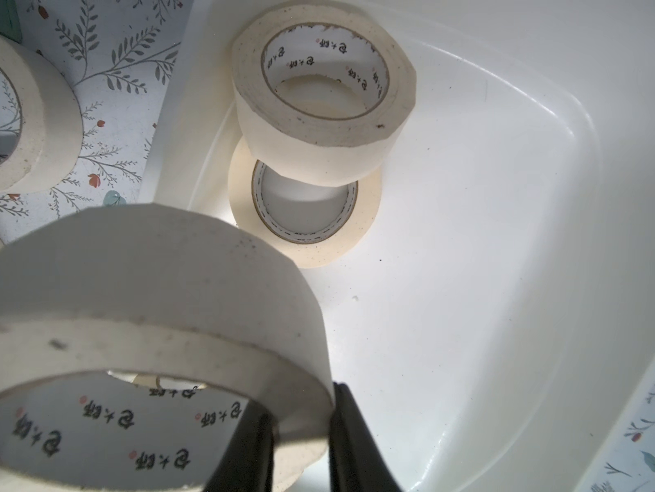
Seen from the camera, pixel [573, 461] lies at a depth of 0.21 m.
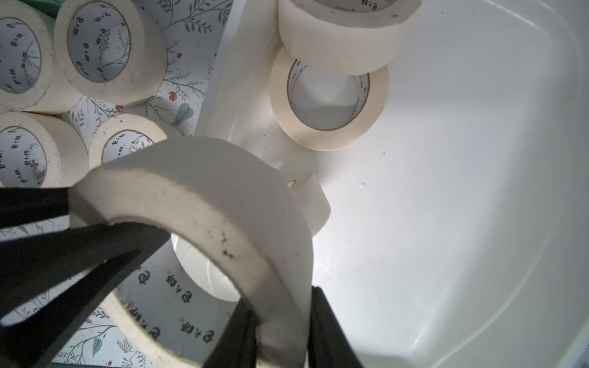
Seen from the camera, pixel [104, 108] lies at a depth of 0.28 m.
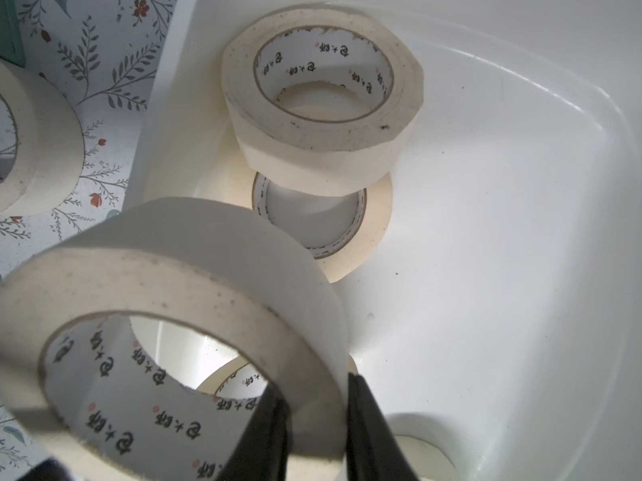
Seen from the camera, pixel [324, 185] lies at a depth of 0.16 m.
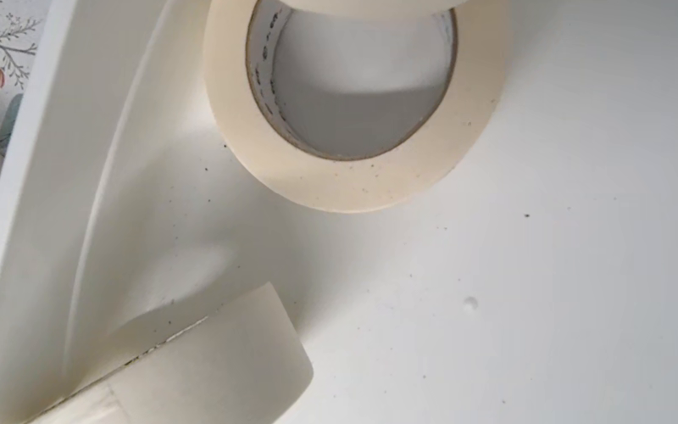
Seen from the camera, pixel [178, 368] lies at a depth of 0.17 m.
